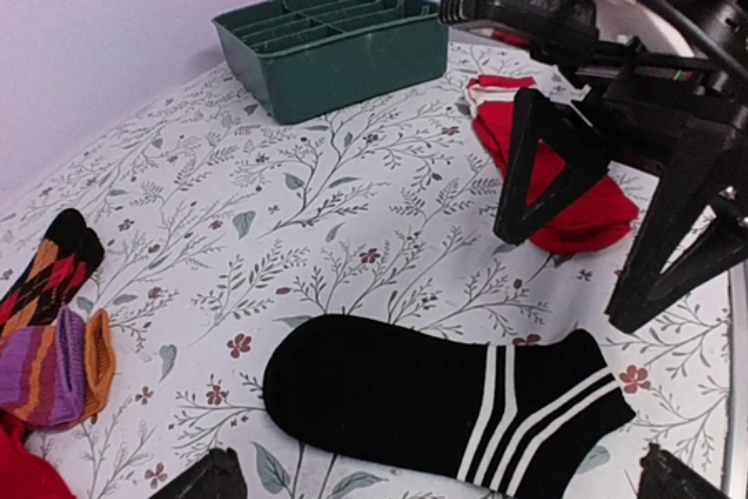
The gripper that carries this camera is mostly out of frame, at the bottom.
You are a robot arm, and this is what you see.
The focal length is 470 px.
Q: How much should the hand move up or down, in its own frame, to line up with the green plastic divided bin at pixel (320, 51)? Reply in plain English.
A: Move 7.6 cm up.
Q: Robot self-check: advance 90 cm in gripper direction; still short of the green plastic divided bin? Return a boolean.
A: False
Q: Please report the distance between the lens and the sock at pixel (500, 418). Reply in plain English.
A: Approximately 21.8 cm.
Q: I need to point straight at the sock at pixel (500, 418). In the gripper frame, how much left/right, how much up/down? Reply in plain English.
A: Go 3.0 cm to the right and 8.2 cm down.
